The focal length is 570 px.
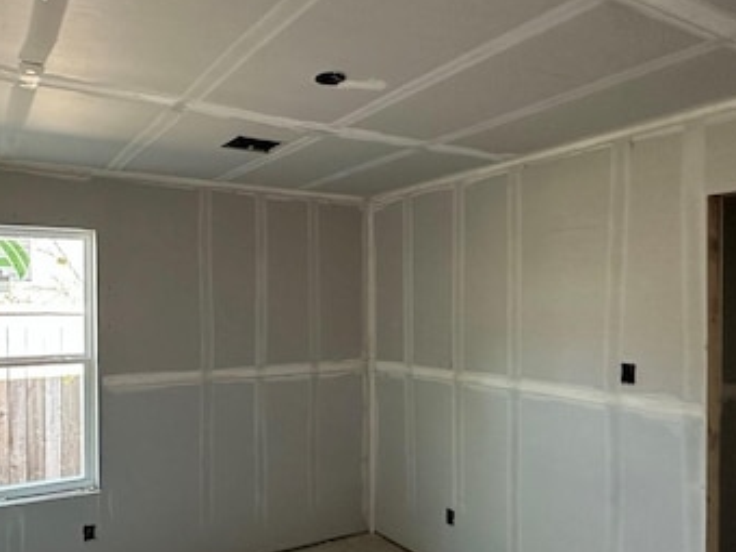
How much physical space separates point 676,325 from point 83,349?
3101 mm

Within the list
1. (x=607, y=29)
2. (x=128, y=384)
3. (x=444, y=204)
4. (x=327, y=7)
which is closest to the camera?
(x=327, y=7)

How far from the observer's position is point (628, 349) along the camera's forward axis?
3.06m

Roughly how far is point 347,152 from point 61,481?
8.37 feet

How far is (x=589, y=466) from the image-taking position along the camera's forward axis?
3178mm

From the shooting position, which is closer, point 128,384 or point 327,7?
point 327,7

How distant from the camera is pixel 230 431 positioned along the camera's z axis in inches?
147

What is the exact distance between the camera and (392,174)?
374 centimetres

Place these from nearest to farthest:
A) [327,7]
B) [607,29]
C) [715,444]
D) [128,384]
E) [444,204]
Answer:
[327,7], [607,29], [715,444], [128,384], [444,204]

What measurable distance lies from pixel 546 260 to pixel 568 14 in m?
1.84

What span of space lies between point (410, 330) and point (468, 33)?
2.62 meters

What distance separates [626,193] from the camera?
3.11m

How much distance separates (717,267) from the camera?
9.32 ft

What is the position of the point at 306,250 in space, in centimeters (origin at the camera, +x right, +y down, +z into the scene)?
(-49, -18, 421)

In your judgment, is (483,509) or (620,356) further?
(483,509)

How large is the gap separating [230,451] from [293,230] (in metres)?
1.63

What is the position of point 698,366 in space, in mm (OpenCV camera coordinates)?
(1368, 412, 2815)

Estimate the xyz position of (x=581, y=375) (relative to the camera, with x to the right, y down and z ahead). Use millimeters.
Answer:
(1052, 535, 3249)

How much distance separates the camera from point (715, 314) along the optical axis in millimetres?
2816

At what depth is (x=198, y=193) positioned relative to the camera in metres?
3.68

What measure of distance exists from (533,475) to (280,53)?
270 cm

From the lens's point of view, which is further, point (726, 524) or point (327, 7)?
point (726, 524)

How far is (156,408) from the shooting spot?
3.41m
